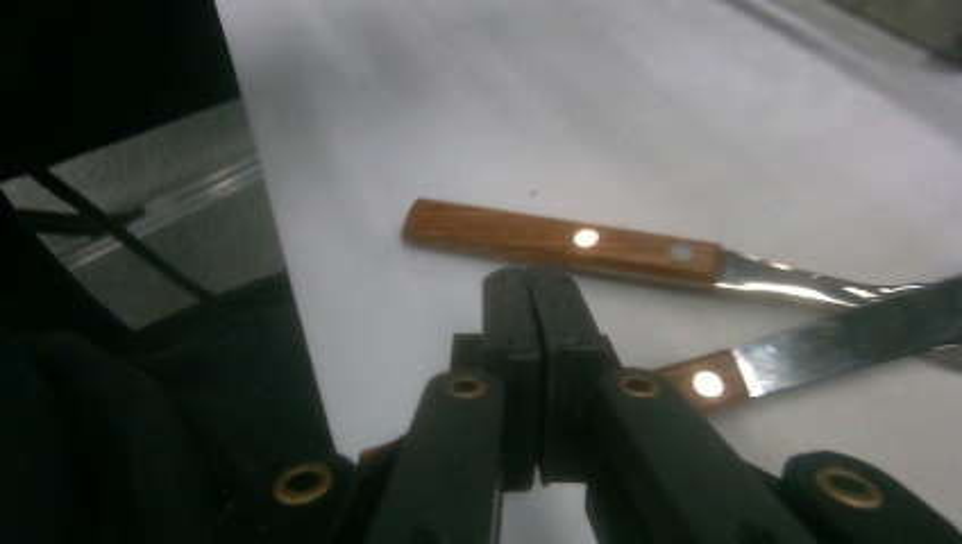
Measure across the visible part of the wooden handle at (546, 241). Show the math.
True size: about 9.7 cm
Edges: (407, 221), (719, 267)
Apparent size = sqrt((719 - 407)^2 + (267 - 221)^2) = 315 px
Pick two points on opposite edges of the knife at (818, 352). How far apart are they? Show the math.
True size: about 1.3 cm
Edges: (810, 324), (826, 376)
Apparent size = sqrt((826 - 810)^2 + (376 - 324)^2) = 54 px
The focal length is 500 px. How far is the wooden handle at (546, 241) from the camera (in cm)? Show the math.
Depth = focal length * true size / apparent size = 500 * 9.7 / 315 = 15.4 cm
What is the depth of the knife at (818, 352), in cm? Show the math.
Depth = focal length * true size / apparent size = 500 * 1.3 / 54 = 12.0 cm
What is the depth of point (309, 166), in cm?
20.2
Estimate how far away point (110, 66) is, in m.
1.038
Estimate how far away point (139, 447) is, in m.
0.171
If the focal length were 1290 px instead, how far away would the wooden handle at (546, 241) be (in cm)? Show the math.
Depth = focal length * true size / apparent size = 1290 * 9.7 / 315 = 39.7 cm
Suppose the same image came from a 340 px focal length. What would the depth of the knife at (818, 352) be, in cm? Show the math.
Depth = focal length * true size / apparent size = 340 * 1.3 / 54 = 8.2 cm
